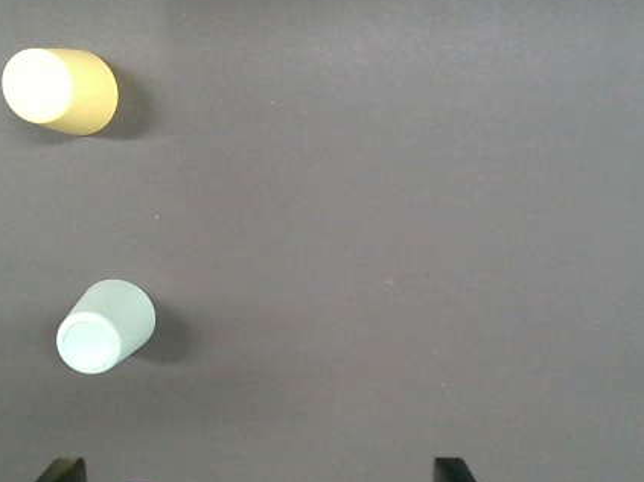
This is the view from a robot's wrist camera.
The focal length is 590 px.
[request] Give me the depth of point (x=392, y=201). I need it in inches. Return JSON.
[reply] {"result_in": 22.2}
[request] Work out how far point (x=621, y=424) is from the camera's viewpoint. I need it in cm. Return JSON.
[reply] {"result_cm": 61.7}
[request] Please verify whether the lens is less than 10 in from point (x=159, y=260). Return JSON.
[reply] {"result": false}
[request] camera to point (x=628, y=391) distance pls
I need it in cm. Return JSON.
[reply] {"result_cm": 61.0}
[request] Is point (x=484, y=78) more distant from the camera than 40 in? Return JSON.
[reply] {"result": false}
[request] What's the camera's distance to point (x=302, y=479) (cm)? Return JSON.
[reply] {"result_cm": 61.3}
